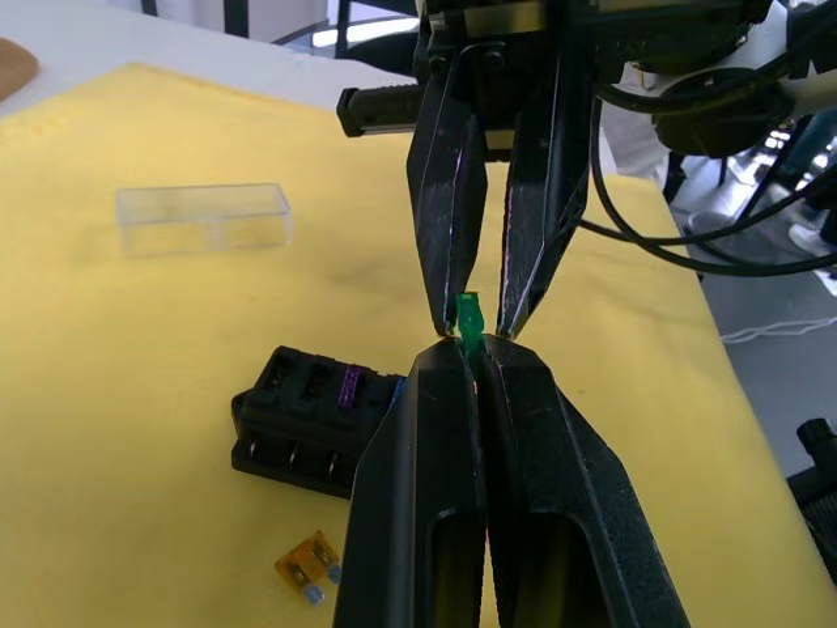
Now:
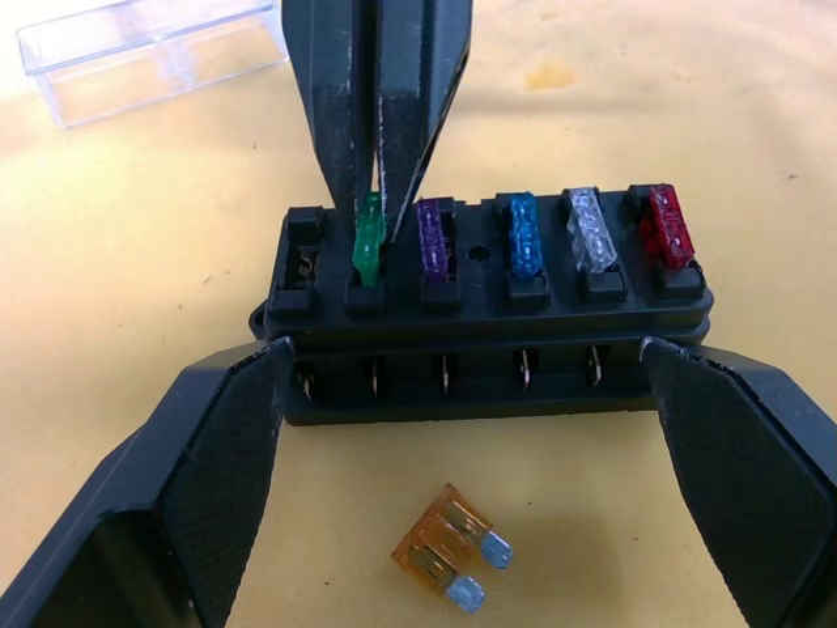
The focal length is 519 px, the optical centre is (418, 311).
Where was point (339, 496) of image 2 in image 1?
[251, 527]
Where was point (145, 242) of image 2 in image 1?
[165, 346]
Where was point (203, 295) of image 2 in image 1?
[196, 389]
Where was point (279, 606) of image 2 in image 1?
[200, 581]
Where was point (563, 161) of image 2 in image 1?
hidden
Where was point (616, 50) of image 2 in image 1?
hidden
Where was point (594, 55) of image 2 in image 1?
hidden
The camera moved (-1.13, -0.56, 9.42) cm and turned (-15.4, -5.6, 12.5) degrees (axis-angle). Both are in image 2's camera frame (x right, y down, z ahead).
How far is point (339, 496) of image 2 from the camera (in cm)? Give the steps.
In image 1: (251, 527)
Lens distortion: small
Without the rotation = (251, 527) rotated by (15.4, 5.6, -12.5) degrees = (347, 397)
Disparity in y = 397 - 496 = -99 px
Pixels from centre = 397 - 311 = 86 px
Depth = (focal length × move down - pixels from centre × move ahead) / disparity = (519 × (-0.56) - 86 × 9.42) / (-99) = (-290.64 - 810.12) / (-99) = -1100.76 / (-99) = 11.1 cm
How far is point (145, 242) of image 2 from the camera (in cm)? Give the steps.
In image 1: (165, 346)
Lens distortion: small
Without the rotation = (165, 346) rotated by (15.4, 5.6, -12.5) degrees = (222, 255)
Disparity in x = 222 - 145 = 77 px
Pixels from centre = 222 - 418 = -196 px
Depth = (focal length × move right - pixels from centre × move ahead) / disparity = (519 × (-1.13) - (-196) × 9.42) / 77 = (-586.47 - (-1846.32)) / 77 = 1259.85 / 77 = 16.4 cm
